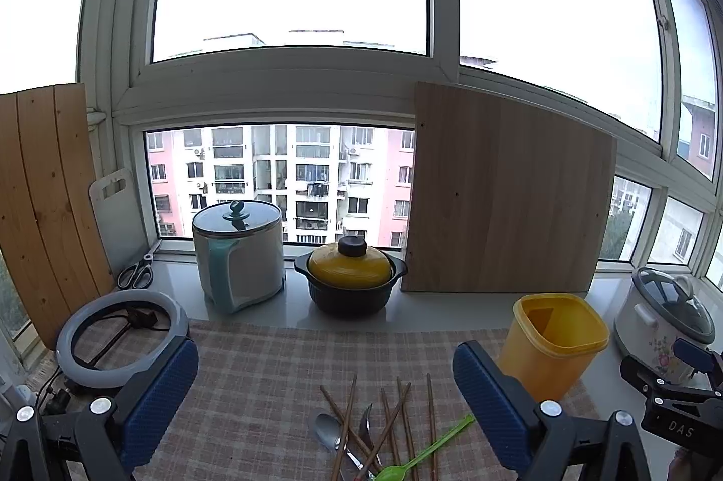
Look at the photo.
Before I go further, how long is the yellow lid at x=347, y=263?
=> 144 millimetres.
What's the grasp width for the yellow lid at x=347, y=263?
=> 90 millimetres.
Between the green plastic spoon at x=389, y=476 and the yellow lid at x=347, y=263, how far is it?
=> 336 millimetres.
